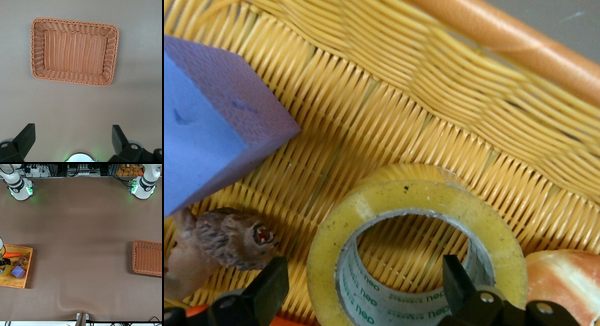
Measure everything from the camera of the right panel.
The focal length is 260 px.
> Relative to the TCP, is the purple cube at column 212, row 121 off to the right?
no
